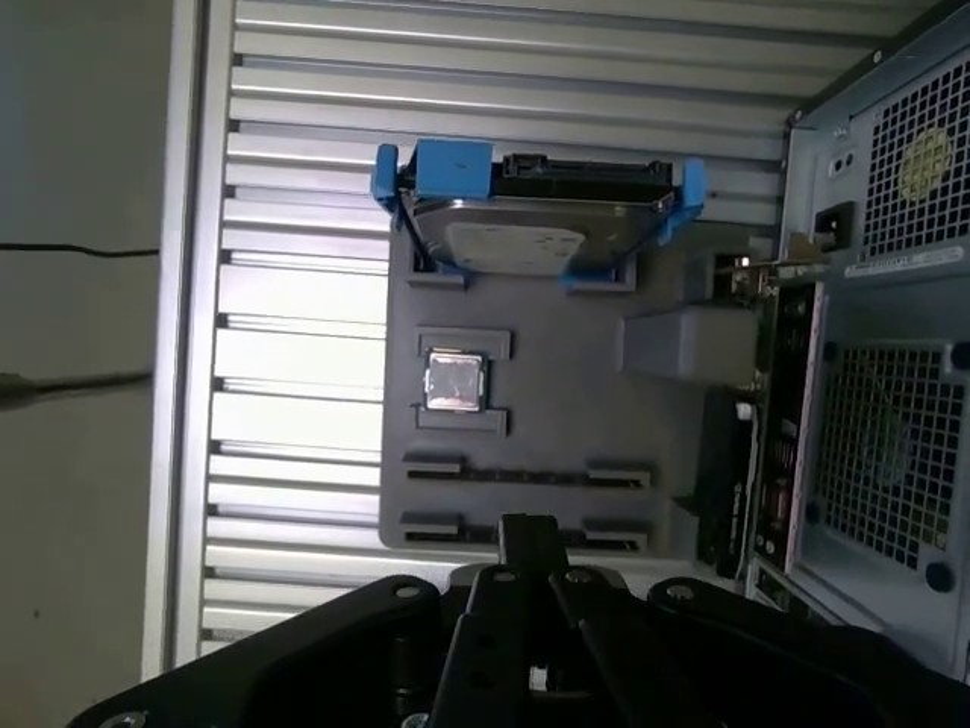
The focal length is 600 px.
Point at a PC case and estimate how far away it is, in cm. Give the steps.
Position in the image: (864, 476)
Endpoints: (861, 64), (861, 625)
Apparent size = 625 - 64 = 561 px
Real size ≈ 26.3 cm
Distance = focal length · real size / apparent size = 600 · 26.3 / 561 = 28.1 cm
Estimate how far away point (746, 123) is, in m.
0.363
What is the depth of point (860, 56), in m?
0.361
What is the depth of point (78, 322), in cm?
116.5
